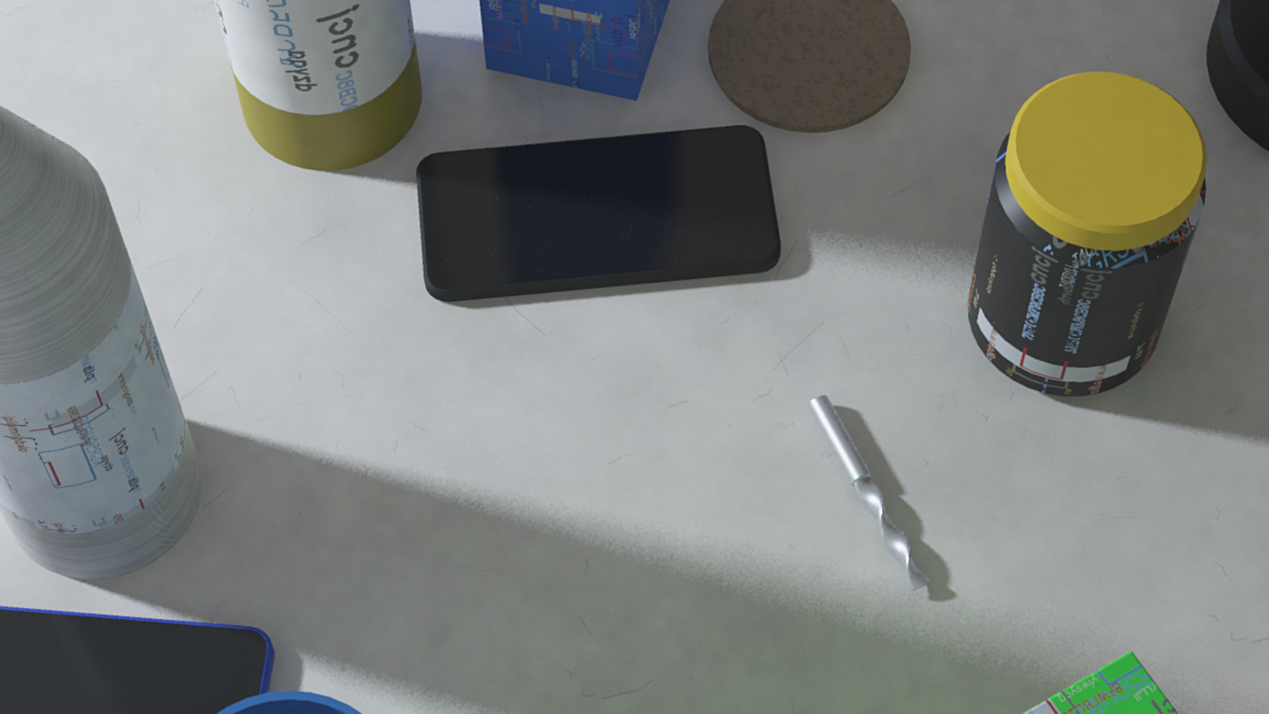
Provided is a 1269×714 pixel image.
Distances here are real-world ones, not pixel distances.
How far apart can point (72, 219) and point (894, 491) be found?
1.114 feet

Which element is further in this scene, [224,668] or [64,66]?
[64,66]

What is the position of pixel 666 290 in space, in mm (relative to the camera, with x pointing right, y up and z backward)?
(13, 27, -1002)

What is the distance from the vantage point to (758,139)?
1.028 m

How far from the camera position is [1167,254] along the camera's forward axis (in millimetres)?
891

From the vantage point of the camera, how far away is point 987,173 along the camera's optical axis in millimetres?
1029

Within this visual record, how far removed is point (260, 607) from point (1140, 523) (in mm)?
334

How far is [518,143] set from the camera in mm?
1039

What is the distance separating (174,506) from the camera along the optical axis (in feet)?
3.051

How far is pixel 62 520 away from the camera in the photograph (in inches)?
35.30

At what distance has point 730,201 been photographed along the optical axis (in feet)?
3.324

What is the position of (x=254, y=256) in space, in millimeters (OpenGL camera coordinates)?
(-154, 41, -1012)

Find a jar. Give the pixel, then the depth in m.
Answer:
(1086,233), 0.877 m

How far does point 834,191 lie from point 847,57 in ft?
0.216

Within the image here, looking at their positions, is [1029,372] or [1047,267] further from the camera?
[1029,372]

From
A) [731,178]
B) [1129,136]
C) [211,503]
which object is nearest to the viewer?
[1129,136]

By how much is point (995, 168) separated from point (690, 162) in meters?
0.158

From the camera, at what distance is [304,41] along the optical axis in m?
0.956
